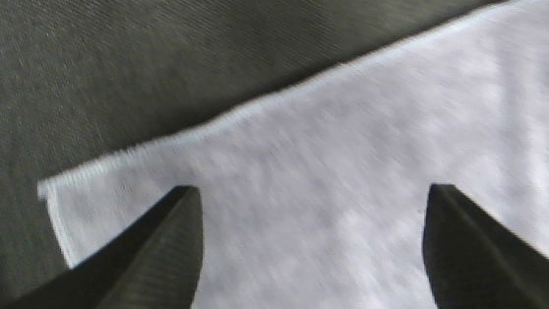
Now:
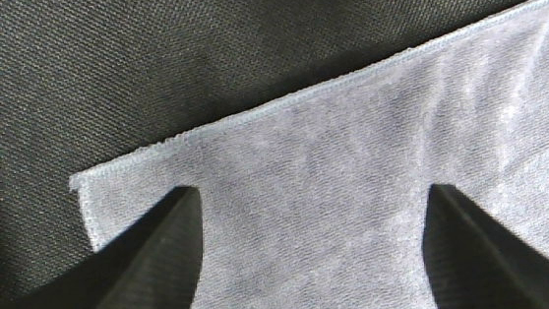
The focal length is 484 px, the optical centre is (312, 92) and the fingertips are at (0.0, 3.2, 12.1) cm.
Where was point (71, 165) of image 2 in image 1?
[46, 171]
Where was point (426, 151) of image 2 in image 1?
[370, 156]
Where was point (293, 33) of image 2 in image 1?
[255, 51]
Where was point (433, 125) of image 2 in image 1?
[376, 133]
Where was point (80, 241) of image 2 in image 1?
[48, 244]
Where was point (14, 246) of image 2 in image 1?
out of view
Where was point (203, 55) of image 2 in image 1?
[174, 70]
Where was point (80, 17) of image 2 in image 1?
[60, 33]
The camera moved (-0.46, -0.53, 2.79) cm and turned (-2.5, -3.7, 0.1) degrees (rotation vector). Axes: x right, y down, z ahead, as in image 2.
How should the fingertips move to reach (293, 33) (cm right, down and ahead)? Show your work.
In image 1: (255, 51)
Lens distortion: small
Without the rotation = (255, 51) rotated by (2.5, 3.7, -0.1) degrees = (286, 30)
Disparity in x = 286 - 293 = -7 px, too small to triangulate
Depth by eye: about 21.9 cm
Right of the camera = (x - centre x) * depth / focal length = (293 - 312) * 21.9 / 484 = -0.9 cm
Down from the camera = (y - centre y) * depth / focal length = (33 - 92) * 21.9 / 484 = -2.7 cm
From the fingertips = (right, down, depth) - fingertips = (-0.9, -2.7, 21.9) - (0.0, 3.2, 12.1) = (-0.9, -5.9, 9.8) cm
If I closed now, would that point be between the fingertips? no
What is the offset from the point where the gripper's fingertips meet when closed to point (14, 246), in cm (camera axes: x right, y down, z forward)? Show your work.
In image 1: out of view, so can't triangulate
Depth by eye: about 20.7 cm
Right of the camera: about -12.6 cm
Down from the camera: about 6.5 cm
From the fingertips = (right, down, depth) - fingertips = (-12.6, 6.5, 20.7) - (0.0, 3.2, 12.1) = (-12.6, 3.3, 8.6) cm
If I closed now, would that point be between the fingertips? no
